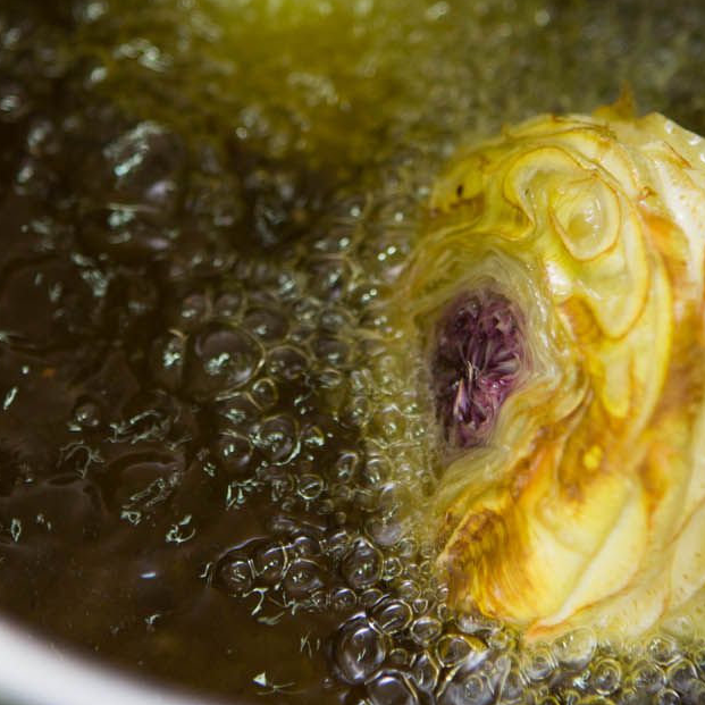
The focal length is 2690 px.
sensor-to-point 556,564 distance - 12.4 in
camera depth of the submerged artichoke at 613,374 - 12.4 in
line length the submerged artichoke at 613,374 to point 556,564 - 0.9 in
